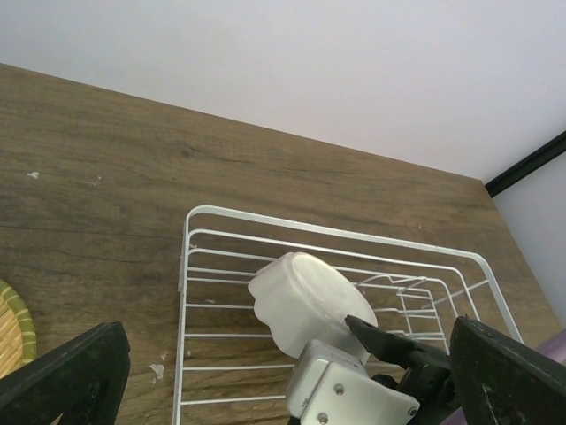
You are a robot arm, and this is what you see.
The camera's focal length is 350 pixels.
- camera-to-surface at (x=147, y=103) distance (m): 0.501
- depth at the surface at (x=474, y=393) (m): 0.083
- camera distance difference the surface at (x=498, y=196) vs the surface at (x=333, y=33) (m): 0.411
